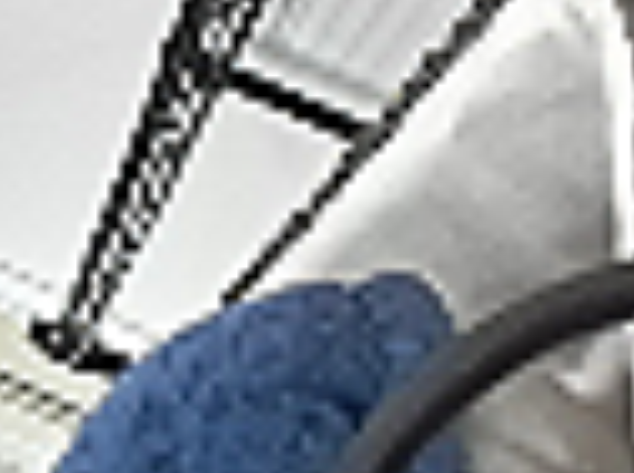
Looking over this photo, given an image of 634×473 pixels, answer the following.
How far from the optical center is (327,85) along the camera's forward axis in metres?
0.916

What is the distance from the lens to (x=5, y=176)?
1278 mm

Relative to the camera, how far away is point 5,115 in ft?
3.720

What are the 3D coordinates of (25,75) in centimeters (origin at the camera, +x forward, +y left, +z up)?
(104.5, 36.2, 20.0)

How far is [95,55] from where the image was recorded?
3.203 ft

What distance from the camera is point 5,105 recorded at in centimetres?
111.5

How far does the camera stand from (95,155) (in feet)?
3.788

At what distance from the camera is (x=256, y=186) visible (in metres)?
1.118

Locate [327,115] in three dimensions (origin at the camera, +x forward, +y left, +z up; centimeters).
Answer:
(85.8, -0.8, 11.7)

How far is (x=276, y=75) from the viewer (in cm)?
92.4

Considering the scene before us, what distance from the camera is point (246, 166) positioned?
1.083m
